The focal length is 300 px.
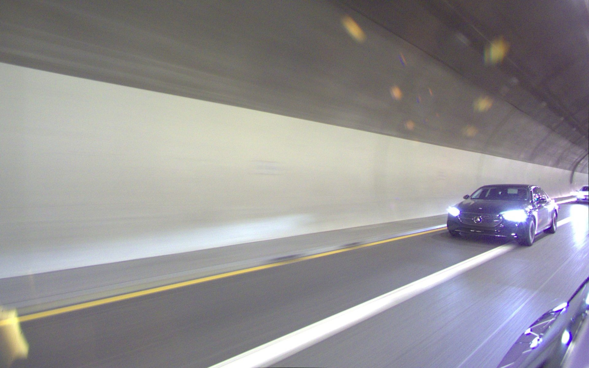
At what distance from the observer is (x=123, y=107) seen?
214 inches

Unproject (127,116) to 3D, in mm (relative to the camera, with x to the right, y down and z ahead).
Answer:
(-2959, -1114, 5522)

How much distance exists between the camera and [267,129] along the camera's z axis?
750 centimetres

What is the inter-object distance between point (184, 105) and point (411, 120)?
843 centimetres

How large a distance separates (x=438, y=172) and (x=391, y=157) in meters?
4.00

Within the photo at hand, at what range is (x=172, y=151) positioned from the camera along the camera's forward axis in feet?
20.1

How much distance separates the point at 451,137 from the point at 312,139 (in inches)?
335

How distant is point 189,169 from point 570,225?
510 inches

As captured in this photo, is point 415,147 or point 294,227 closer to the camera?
point 294,227

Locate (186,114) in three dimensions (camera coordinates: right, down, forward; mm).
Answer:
(-2112, -1281, 6150)

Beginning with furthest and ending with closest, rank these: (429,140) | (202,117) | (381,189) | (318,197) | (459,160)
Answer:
(459,160) → (429,140) → (381,189) → (318,197) → (202,117)

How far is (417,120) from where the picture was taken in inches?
454

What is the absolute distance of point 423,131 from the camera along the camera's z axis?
12219 mm

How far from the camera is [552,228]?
365 inches

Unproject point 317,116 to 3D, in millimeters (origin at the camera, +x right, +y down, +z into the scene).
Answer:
(726, -1695, 8386)

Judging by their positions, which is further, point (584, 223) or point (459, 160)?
point (459, 160)

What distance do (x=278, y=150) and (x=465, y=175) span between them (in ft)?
40.2

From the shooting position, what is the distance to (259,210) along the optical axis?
7296 millimetres

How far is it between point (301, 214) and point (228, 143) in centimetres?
268

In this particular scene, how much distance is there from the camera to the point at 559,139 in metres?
25.1

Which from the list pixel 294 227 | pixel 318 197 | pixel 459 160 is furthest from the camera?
pixel 459 160

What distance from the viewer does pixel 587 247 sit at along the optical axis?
22.8 ft

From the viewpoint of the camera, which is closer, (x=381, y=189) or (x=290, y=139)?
(x=290, y=139)
